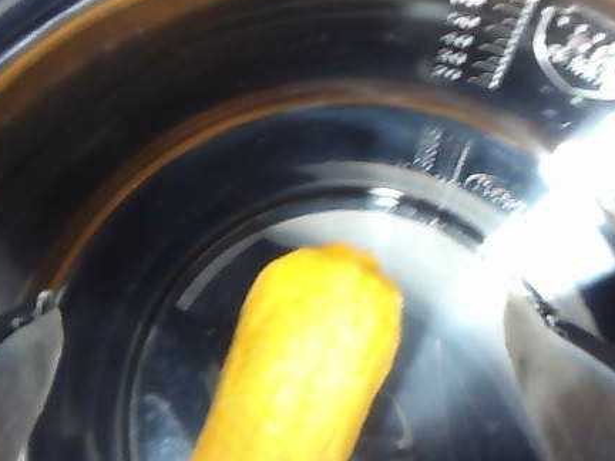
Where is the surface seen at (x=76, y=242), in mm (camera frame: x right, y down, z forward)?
(-66, 3, 183)

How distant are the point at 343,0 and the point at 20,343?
0.346 ft

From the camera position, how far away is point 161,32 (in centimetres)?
15.3

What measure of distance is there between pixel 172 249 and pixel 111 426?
5.6cm

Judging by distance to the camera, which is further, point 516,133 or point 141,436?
point 141,436

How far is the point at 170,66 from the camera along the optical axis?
0.162 metres

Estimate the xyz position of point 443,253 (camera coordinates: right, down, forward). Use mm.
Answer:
(44, 7, 210)

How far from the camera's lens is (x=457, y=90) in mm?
175

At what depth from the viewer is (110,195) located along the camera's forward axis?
0.185m

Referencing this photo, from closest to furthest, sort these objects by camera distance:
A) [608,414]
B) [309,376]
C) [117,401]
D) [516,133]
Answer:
[608,414] < [309,376] < [516,133] < [117,401]

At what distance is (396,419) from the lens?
0.199 meters

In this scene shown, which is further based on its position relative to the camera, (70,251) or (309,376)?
(70,251)

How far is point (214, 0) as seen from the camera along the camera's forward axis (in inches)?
5.92

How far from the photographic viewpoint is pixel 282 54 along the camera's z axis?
0.559ft

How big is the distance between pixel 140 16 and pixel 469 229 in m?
0.120

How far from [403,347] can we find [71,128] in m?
0.117

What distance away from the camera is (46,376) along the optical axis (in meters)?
0.109

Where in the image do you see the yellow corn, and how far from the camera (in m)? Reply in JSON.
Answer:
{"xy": [305, 376], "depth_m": 0.151}
